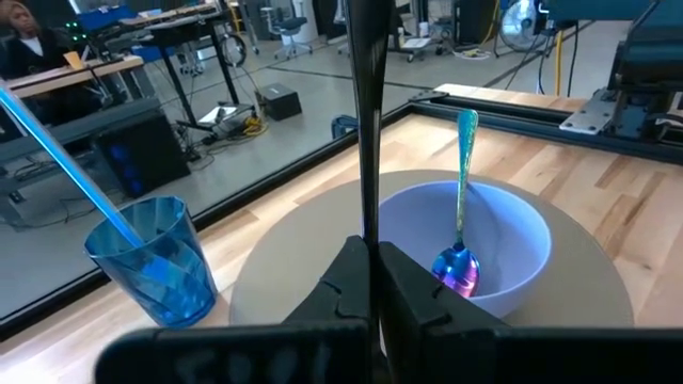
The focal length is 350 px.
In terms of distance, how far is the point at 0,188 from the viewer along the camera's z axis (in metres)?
2.407

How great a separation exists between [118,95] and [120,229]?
9.429ft

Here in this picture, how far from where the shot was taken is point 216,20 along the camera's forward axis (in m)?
2.886

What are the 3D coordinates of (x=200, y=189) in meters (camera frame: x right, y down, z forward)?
(-1.025, -0.039, 2.446)

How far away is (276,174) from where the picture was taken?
0.552 metres

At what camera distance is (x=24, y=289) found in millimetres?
1821

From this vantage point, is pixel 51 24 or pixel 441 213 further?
pixel 51 24

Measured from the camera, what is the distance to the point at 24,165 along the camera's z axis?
8.466 ft

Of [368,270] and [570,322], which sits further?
[570,322]

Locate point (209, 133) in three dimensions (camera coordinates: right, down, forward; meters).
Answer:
(-1.248, -0.565, 3.189)

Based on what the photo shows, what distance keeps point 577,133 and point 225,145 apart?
2892 millimetres

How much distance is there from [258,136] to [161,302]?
113.89 inches

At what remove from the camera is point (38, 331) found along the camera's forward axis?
0.375 metres

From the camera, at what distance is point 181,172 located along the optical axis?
2.660m

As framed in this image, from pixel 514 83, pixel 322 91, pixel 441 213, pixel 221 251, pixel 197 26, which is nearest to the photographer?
pixel 441 213

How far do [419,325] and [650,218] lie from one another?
42.8 cm

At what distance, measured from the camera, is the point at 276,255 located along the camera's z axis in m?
0.414

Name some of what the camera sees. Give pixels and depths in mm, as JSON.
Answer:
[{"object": "thin dark utensil", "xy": [368, 107], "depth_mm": 90}, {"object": "spoon", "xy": [461, 213], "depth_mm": 337}]
